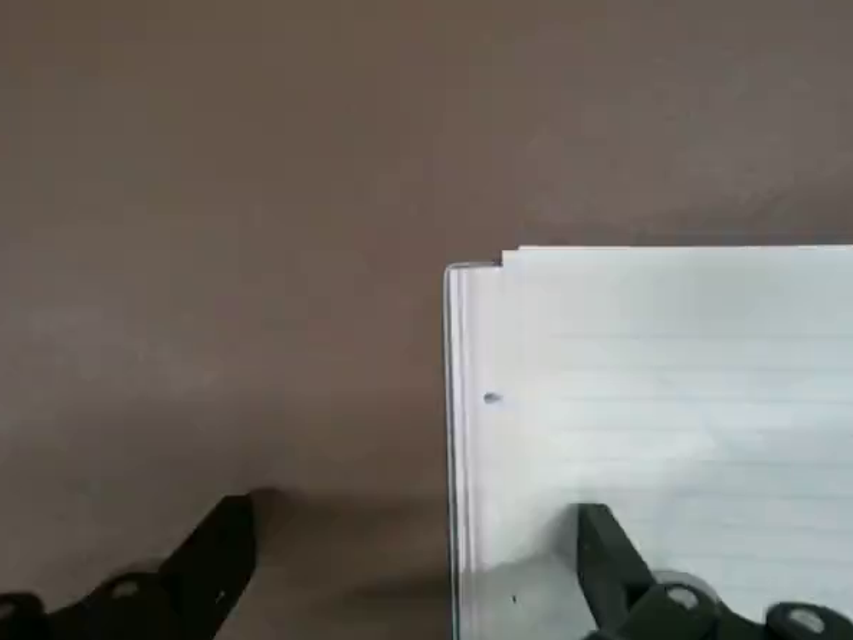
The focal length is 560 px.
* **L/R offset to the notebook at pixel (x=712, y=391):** right 7.6cm
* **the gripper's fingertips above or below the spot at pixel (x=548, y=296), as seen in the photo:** below
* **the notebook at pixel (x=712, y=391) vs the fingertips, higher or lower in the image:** higher
